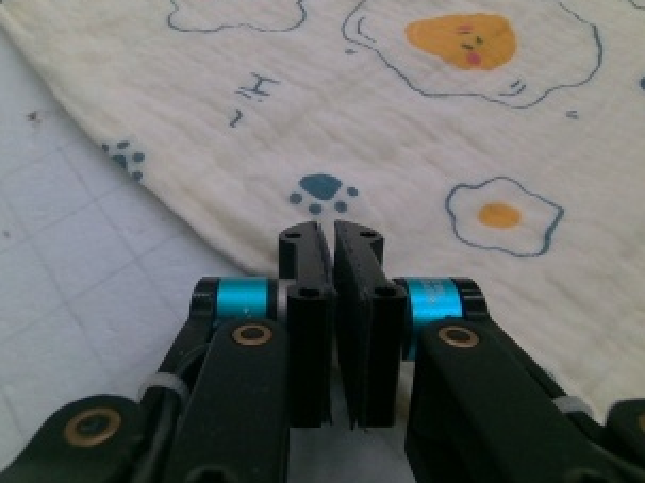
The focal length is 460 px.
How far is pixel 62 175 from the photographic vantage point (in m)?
0.128

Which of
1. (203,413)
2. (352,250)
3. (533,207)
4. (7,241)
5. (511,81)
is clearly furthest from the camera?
(511,81)

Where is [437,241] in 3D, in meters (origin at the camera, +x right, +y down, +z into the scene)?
(0.031, 0.000, 0.128)

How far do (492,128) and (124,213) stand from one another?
0.116 metres

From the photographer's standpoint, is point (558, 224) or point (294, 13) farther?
point (294, 13)

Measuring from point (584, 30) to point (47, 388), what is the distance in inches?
8.54

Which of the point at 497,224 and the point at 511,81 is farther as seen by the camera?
the point at 511,81

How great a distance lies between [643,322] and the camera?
0.398 feet

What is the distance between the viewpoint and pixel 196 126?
14.2 cm

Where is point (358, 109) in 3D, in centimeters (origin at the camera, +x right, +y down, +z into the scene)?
(1.1, -4.3, 15.2)

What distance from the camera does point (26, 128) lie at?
136 millimetres

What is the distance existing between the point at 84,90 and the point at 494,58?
14.5 cm

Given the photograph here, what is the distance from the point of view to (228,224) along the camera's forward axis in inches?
4.90

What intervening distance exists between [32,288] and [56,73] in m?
0.083

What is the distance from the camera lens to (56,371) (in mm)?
100

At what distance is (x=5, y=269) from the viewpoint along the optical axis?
11.1 centimetres

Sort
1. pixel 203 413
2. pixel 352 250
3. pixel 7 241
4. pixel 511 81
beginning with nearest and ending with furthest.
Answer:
1. pixel 203 413
2. pixel 352 250
3. pixel 7 241
4. pixel 511 81

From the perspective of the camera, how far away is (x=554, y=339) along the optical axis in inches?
4.56

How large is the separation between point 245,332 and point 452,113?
4.51 inches

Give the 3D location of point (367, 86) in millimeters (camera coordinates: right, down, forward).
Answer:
(15, -53, 158)

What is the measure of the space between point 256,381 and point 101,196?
0.297ft

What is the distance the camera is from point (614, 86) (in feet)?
0.556

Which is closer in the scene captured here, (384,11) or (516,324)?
(516,324)
